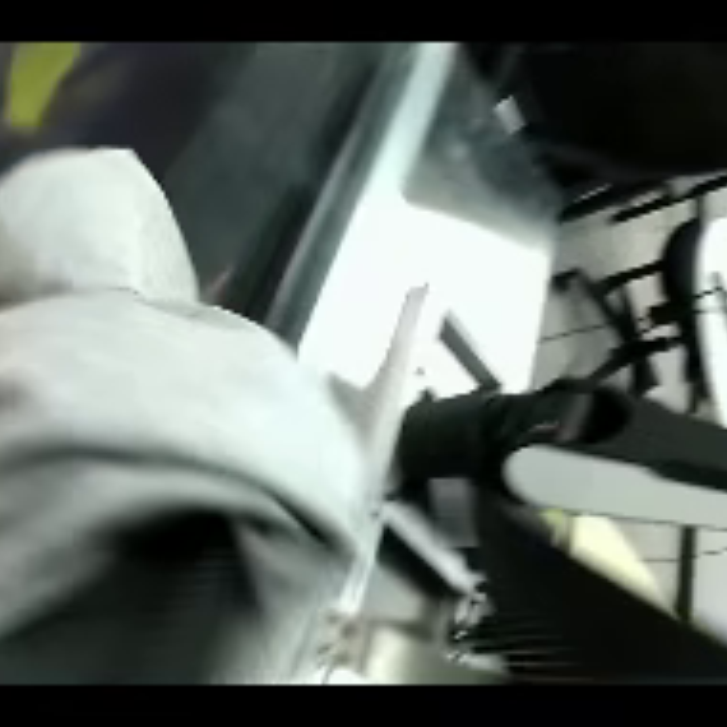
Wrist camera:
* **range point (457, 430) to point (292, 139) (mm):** 250
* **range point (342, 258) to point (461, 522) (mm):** 221
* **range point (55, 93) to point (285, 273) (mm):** 198
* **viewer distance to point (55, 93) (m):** 0.51
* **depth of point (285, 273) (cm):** 65
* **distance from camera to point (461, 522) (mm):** 694
